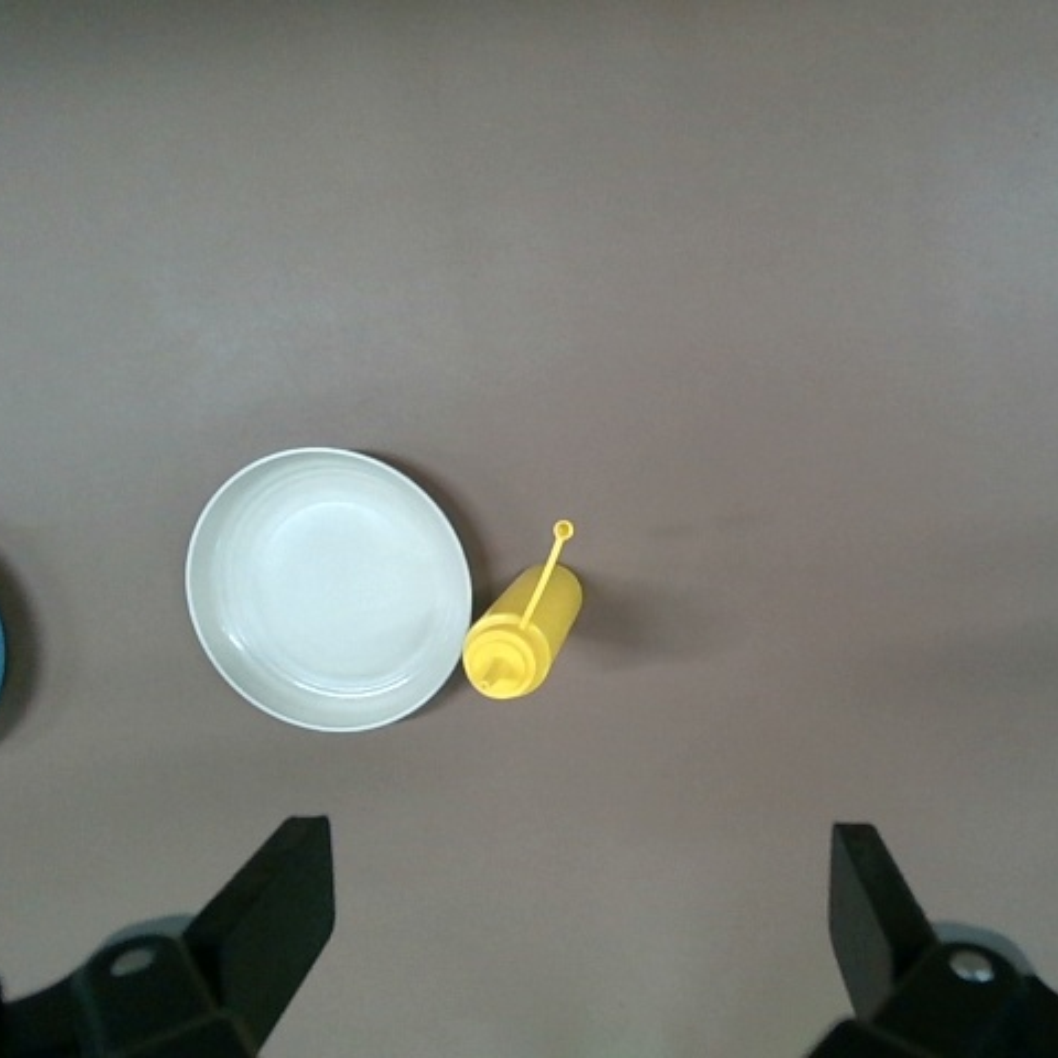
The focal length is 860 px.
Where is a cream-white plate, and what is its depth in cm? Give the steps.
Location: (327, 585)
Opposite edges: (186, 589), (470, 589)
Span in pixels = 470 - 186 = 284 px
Actual span ≈ 19.6 cm
Distance = focal length * actual span / span in pixels = 860 * 19.6 / 284 = 59.4 cm
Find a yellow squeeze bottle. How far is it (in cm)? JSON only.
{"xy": [514, 640], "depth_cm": 44.0}
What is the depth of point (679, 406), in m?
0.562
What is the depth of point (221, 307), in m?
0.567
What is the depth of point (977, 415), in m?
0.553
